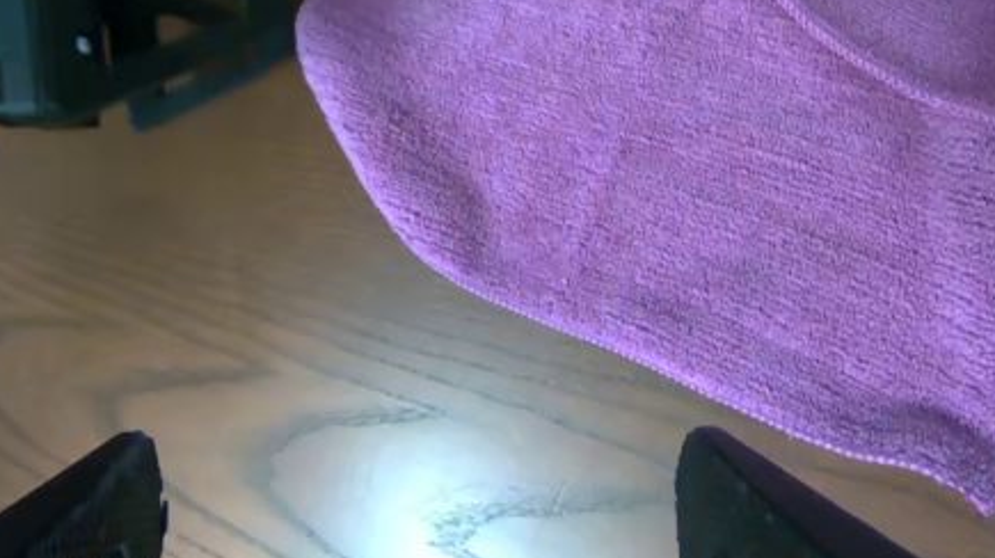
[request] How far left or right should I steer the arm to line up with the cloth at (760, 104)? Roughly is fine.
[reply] 0.12 m right.
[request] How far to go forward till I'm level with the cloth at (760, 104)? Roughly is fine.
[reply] 0.18 m.
